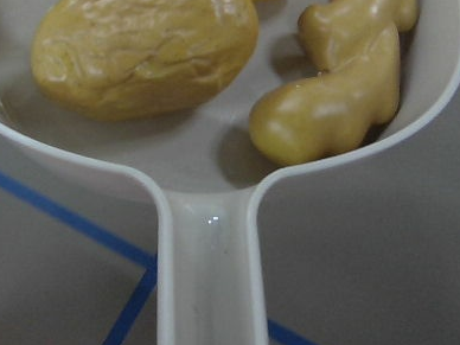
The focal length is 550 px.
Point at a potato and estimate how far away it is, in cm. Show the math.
Position in the image: (147, 42)
Opposite edges: (31, 56), (257, 27)
Size in pixels = √((257 - 31)² + (56 - 27)²) = 228 px
Real size ≈ 8.3 cm
Depth = focal length × real size / size in pixels = 550 × 8.3 / 228 = 20.0 cm
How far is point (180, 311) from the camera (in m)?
0.15
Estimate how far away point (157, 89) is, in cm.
19.9
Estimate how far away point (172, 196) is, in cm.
15.9
